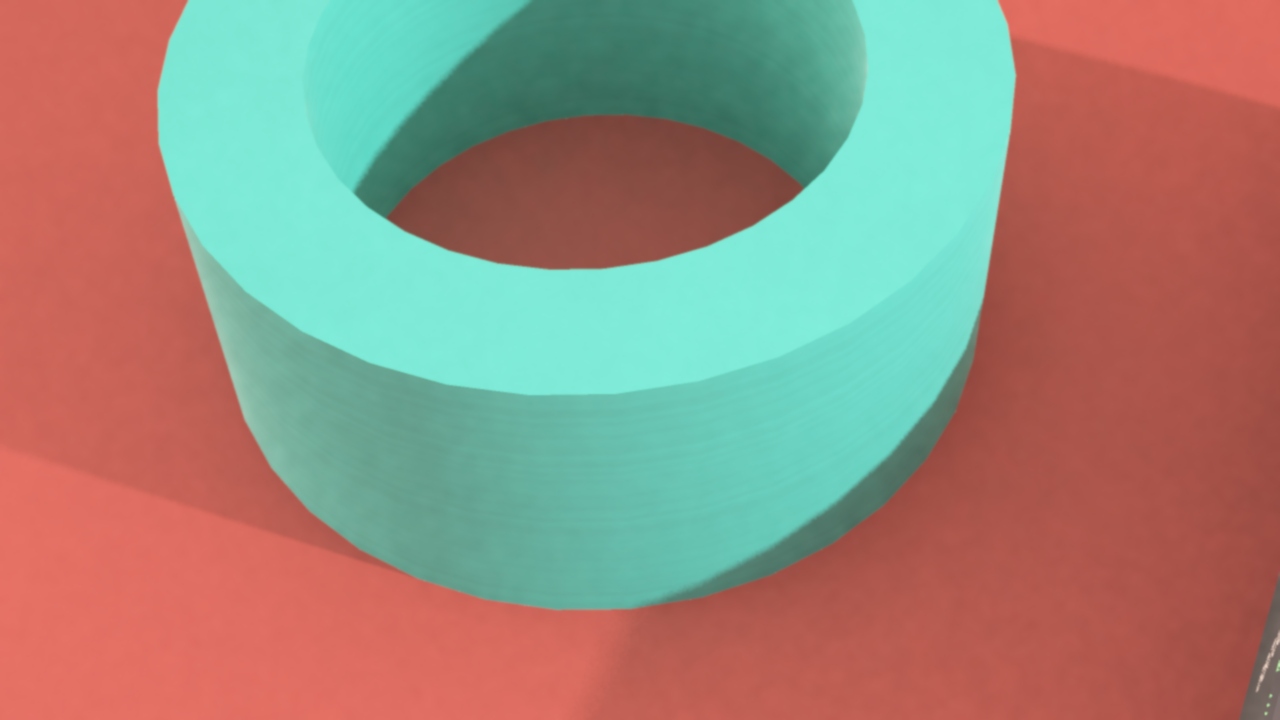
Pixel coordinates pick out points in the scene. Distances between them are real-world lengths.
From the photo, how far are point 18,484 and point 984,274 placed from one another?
0.462ft

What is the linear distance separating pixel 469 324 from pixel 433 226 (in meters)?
0.078

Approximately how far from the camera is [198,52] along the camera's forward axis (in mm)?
269

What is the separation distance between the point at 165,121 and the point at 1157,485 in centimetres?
14.5

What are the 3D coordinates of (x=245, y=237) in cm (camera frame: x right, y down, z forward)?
(-4.9, -1.5, 24.7)

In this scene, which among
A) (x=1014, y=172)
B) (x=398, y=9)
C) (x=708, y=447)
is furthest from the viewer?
(x=1014, y=172)

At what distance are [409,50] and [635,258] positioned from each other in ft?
0.154

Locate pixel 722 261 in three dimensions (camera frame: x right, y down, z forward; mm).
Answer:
(10, -12, 242)

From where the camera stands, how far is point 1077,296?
0.299m

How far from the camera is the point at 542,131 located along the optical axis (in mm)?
325

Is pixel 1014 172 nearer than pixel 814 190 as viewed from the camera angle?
No

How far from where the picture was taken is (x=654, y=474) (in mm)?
244

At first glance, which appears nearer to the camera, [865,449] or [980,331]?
[865,449]

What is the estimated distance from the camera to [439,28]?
0.301m

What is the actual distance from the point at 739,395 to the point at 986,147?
48 millimetres

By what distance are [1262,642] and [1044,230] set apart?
0.259ft

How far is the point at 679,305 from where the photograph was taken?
238mm

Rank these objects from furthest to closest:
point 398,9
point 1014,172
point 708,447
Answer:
point 1014,172 > point 398,9 > point 708,447

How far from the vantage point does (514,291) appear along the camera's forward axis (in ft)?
0.789

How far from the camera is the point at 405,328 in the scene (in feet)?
0.779

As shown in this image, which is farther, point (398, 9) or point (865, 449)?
point (398, 9)

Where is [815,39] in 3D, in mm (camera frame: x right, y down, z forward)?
(26, -47, 289)

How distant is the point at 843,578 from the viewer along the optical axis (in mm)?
270
